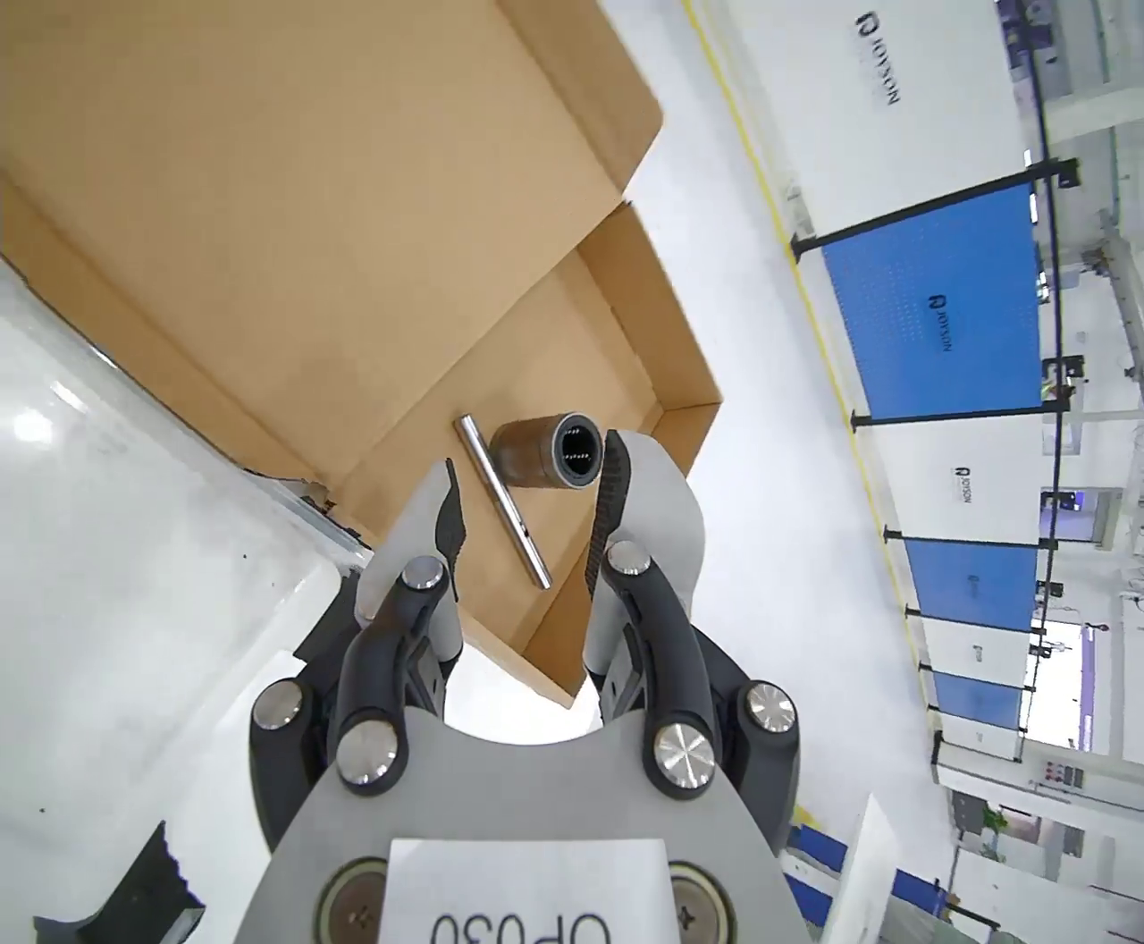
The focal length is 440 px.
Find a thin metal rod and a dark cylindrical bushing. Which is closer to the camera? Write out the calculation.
Thin metal rod: at (503, 502), depth ≈ 31.3 cm
Dark cylindrical bushing: at (545, 450), depth ≈ 27.8 cm
Compare the depths: 27.8 < 31.3
Closer to the camera: dark cylindrical bushing
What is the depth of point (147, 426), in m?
0.200
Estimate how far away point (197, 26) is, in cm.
17.8
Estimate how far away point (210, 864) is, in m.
0.211
